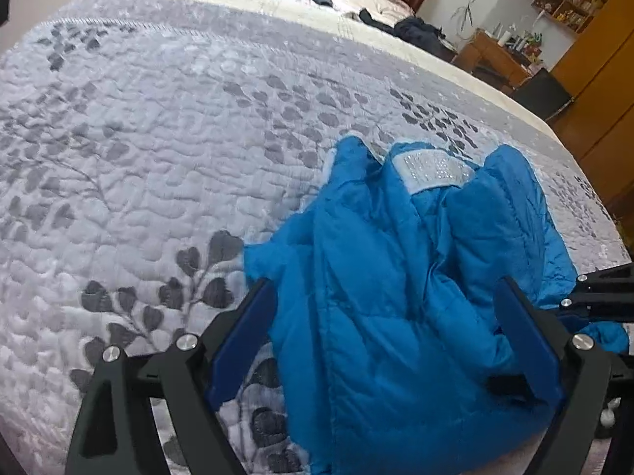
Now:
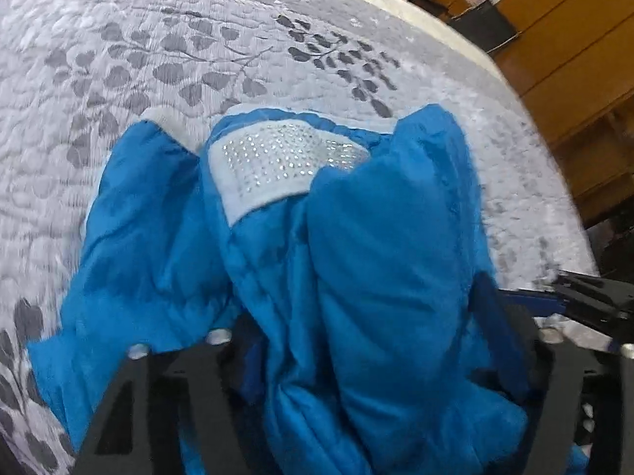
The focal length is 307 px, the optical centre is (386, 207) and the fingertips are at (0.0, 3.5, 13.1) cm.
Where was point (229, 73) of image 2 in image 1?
[368, 126]
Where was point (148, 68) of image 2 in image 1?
[312, 113]
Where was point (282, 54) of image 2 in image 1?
[399, 117]
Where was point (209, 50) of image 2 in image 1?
[351, 108]
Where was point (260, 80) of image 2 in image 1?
[389, 133]
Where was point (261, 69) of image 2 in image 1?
[388, 126]
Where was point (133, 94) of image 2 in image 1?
[307, 128]
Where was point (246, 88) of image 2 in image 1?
[381, 137]
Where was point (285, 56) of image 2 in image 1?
[401, 119]
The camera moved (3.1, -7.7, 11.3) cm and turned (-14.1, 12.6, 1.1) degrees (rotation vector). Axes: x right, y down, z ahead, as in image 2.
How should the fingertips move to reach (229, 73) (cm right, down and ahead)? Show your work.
Match in image 1: (368, 126)
Lens distortion: too large to triangulate
Depth by eye ≈ 22.6 cm
Right of the camera ≈ -13.8 cm
Down from the camera ≈ -11.8 cm
Offset = (right, down, depth) − fingertips = (-13.8, -11.8, 22.6) − (0.0, 3.5, 13.1) = (-13.8, -15.3, 9.5) cm
Between the fingers? no
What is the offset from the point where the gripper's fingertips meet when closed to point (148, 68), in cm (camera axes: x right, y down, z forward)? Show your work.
Match in image 1: (312, 113)
Lens distortion: too large to triangulate
Depth by eye ≈ 17.2 cm
Right of the camera ≈ -19.2 cm
Down from the camera ≈ -11.2 cm
Offset = (right, down, depth) − fingertips = (-19.2, -11.2, 17.2) − (0.0, 3.5, 13.1) = (-19.2, -14.7, 4.1) cm
Between the fingers? no
